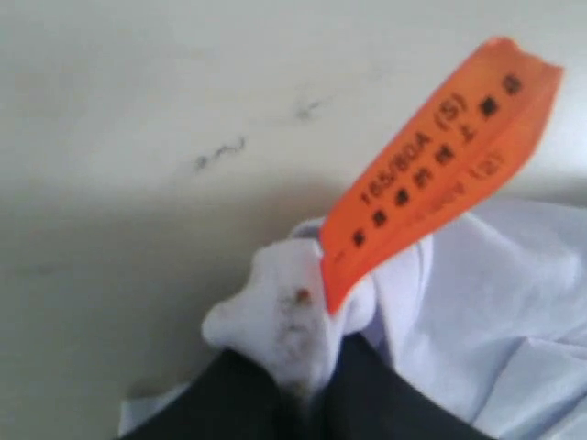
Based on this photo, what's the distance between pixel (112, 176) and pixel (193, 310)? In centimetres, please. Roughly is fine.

4 centimeters.

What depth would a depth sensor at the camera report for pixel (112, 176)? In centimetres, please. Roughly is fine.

10 centimeters.

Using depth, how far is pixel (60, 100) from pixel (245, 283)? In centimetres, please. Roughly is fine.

6 centimeters.

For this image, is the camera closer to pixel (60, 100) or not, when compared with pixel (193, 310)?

Yep.

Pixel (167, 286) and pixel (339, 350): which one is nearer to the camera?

Pixel (339, 350).

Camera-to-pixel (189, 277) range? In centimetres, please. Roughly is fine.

11 centimeters.

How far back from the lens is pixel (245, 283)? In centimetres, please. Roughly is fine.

12 centimeters.

